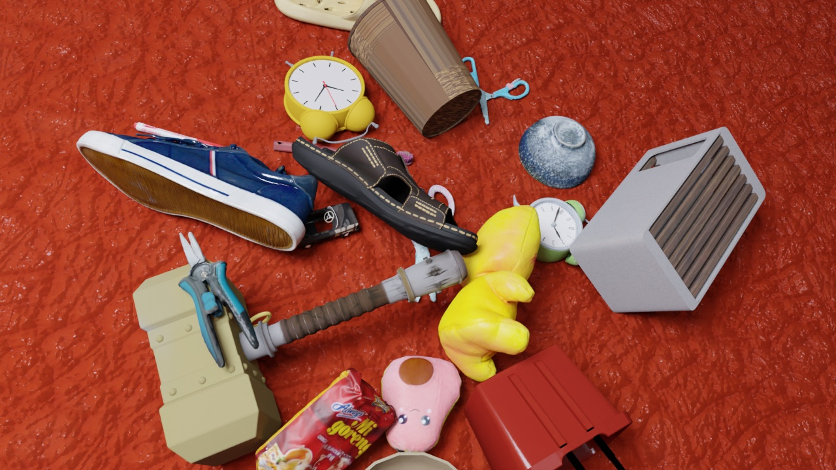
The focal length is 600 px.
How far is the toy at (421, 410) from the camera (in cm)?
66.1
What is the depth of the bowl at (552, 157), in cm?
86.2
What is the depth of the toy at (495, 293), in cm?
69.5
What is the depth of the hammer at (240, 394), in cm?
63.0
